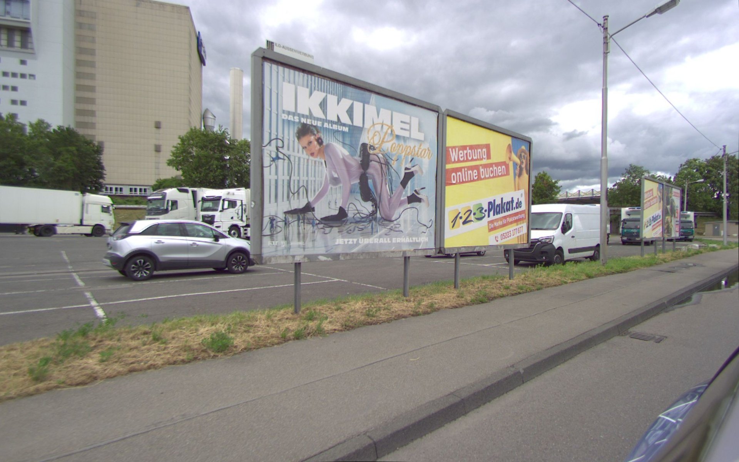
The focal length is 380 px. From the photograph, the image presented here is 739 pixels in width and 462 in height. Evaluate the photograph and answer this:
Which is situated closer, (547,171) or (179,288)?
(179,288)

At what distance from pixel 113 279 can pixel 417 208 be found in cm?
835

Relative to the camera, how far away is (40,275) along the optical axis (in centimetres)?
1145

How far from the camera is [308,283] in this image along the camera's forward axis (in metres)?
9.46

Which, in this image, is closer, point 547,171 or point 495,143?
point 495,143

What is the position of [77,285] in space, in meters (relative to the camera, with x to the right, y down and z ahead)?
(-6.89, 1.35, 9.19)

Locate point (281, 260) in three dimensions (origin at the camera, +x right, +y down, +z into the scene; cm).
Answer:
(-113, 44, 521)

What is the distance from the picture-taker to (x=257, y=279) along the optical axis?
10150 millimetres

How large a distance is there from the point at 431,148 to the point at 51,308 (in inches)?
280

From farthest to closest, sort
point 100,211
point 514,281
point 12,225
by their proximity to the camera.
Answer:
point 100,211 → point 12,225 → point 514,281

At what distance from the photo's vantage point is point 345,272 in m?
12.0

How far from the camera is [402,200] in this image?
679cm

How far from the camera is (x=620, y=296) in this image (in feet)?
26.0

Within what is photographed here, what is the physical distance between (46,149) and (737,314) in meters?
73.8

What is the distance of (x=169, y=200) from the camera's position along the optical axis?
2848cm

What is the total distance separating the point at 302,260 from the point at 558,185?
80987 mm

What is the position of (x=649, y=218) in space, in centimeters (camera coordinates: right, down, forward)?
(1270, -36, 1702)

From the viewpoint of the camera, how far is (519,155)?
9.54m

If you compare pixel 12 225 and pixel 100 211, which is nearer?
pixel 12 225

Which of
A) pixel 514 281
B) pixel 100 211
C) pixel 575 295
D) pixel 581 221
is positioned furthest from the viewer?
pixel 100 211

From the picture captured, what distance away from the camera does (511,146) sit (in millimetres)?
9222

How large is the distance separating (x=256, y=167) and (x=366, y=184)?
1.92 m

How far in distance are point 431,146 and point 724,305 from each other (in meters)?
6.78
